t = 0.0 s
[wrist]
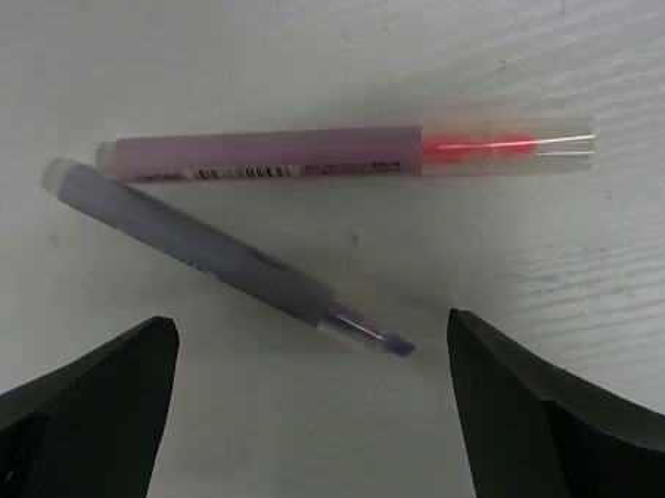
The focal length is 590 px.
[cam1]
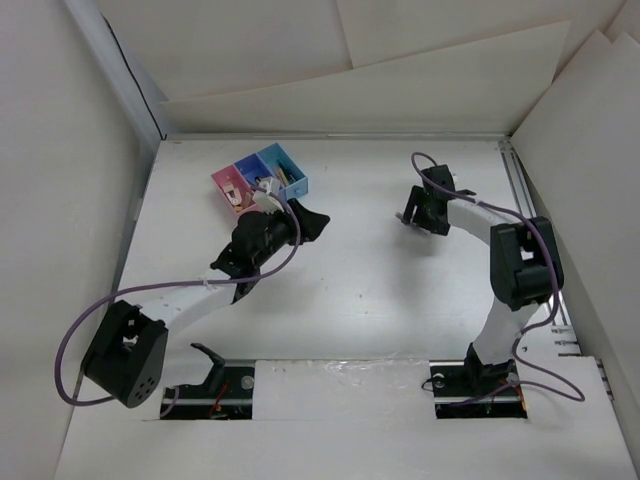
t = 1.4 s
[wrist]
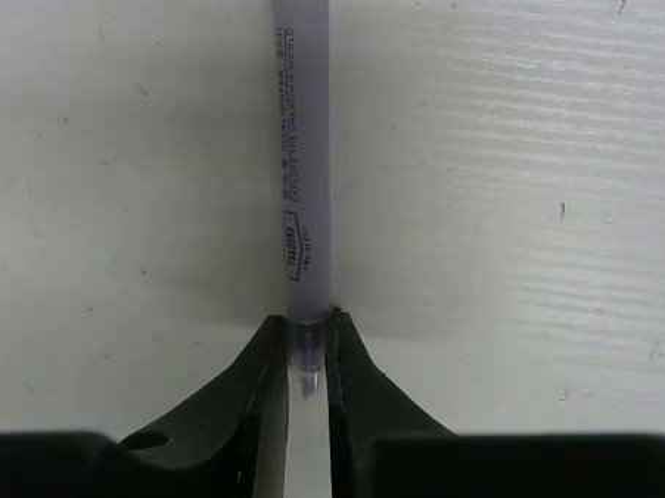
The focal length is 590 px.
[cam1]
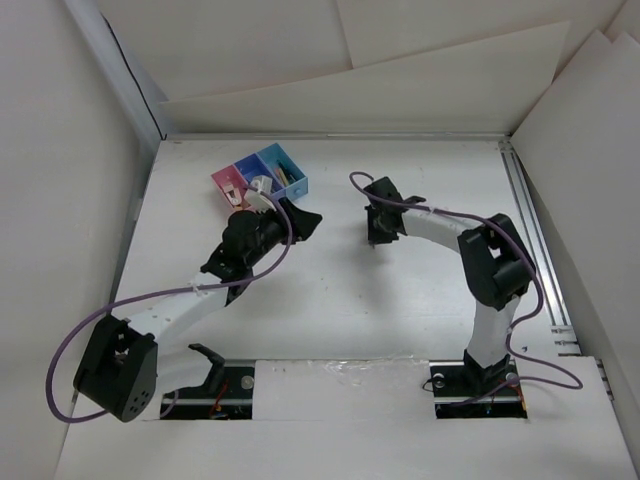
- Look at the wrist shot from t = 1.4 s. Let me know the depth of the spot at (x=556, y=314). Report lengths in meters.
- Maybe 0.147 m.
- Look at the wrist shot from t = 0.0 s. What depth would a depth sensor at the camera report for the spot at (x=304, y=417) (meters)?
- I'd estimate 0.177 m.
